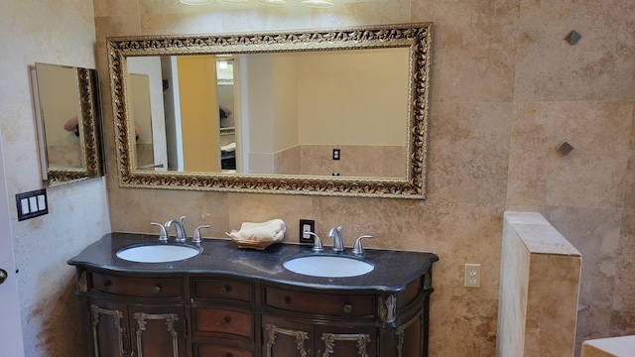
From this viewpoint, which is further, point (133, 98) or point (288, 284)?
point (133, 98)

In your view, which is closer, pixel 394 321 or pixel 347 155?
pixel 394 321

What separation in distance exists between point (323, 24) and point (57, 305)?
199 centimetres

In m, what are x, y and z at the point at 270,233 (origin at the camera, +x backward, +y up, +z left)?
(-2.22, -0.28, 0.24)

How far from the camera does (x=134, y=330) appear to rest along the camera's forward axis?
2.09 meters

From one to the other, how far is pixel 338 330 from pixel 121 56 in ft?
6.11

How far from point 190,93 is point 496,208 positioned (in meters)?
1.71

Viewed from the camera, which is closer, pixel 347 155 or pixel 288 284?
pixel 288 284

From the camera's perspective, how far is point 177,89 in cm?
244

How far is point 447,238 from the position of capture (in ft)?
7.14

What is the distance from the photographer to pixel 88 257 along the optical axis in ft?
7.20

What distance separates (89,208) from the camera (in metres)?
2.45

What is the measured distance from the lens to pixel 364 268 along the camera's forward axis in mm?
2088

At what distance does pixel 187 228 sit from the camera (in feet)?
8.26

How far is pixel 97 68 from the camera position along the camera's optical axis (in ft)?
8.14

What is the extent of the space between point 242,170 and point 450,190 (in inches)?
43.2

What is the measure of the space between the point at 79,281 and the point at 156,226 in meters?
0.51

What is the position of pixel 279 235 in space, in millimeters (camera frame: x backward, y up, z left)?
(-2271, -296, 198)

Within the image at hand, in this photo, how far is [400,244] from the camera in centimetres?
224

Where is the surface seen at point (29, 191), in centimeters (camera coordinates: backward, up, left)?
(-208, -6, 137)

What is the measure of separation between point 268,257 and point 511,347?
1.13m
